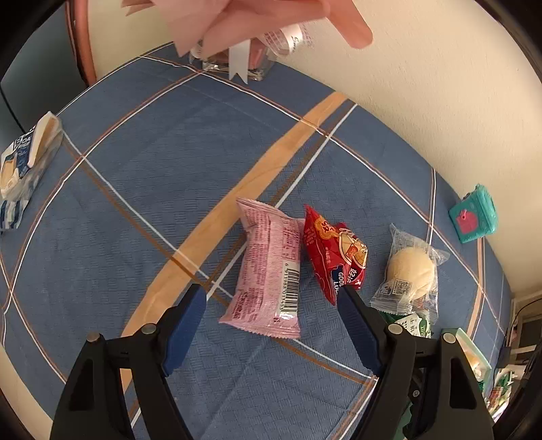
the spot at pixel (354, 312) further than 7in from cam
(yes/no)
no
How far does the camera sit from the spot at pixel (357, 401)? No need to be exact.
About 0.15m.
